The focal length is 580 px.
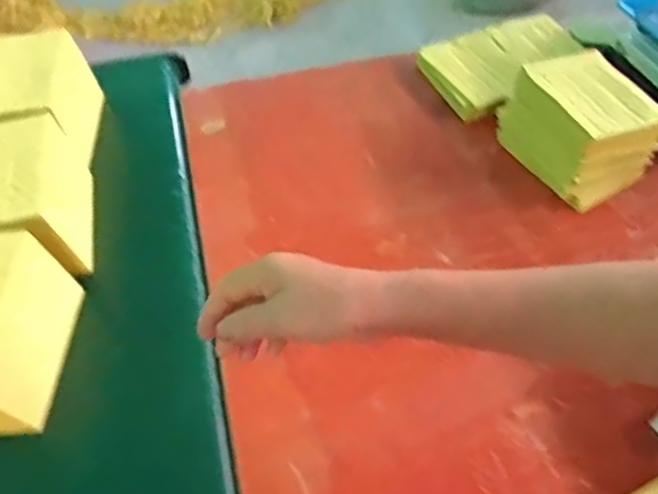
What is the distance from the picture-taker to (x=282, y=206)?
730 mm

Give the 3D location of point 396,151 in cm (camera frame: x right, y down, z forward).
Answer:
(9.4, -12.8, 77.9)

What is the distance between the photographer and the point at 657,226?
65.7 cm

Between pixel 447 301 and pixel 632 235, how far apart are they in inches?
16.01

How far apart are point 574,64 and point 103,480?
2.393 ft

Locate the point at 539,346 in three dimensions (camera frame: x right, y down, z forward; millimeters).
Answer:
(141, 66, 369)

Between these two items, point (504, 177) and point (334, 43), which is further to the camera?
point (334, 43)

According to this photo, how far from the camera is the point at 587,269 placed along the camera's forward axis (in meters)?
0.362

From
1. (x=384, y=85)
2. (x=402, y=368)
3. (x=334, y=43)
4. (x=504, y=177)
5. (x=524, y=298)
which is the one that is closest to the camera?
(x=524, y=298)

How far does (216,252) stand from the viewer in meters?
0.699

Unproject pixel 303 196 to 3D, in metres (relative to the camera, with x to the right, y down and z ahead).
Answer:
(-0.028, -0.063, 0.739)

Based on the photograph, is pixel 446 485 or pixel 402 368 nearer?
pixel 446 485

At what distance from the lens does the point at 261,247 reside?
69.7cm

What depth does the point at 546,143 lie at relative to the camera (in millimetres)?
693

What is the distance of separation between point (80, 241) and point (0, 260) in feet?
0.409

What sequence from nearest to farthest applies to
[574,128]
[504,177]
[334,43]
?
[574,128]
[504,177]
[334,43]

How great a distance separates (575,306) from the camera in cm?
35.5

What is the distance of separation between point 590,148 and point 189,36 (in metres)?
2.181

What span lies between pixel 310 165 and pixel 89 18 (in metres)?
2.138

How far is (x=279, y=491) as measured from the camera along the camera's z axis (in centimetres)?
51.5

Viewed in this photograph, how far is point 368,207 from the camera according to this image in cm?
72.8

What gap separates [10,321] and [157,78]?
50.7cm

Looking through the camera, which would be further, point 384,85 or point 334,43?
point 334,43
